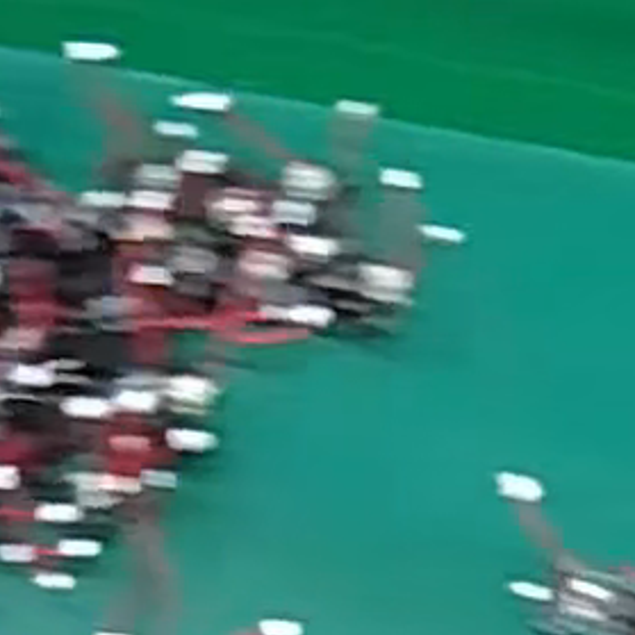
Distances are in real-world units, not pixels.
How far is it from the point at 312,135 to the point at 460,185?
0.046 meters

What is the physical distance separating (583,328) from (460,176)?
5.6cm

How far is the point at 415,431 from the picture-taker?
0.462 metres

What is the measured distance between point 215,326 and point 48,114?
0.084 metres

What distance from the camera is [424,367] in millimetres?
463

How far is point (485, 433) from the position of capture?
18.35 inches

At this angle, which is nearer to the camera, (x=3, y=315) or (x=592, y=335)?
(x=3, y=315)

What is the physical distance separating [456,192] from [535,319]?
4.3 centimetres

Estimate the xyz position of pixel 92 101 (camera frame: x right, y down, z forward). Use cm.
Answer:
(-6.4, -6.2, 46.1)

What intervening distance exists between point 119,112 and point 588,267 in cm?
14.1

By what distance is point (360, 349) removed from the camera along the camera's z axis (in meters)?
0.459

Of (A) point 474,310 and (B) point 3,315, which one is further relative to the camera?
(A) point 474,310

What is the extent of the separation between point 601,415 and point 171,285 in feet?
0.427

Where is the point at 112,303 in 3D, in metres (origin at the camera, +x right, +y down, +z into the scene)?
(-0.053, -0.004, 0.419)

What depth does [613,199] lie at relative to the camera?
46.8cm

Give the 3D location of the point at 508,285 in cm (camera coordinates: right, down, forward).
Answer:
(5.4, -0.9, 46.7)

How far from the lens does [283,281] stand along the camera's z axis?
0.442 meters

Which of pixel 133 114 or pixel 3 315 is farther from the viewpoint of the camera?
pixel 133 114

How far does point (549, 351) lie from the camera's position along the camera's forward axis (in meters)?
0.469

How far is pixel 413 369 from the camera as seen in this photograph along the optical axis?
1.517ft

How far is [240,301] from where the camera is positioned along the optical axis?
1.409 ft
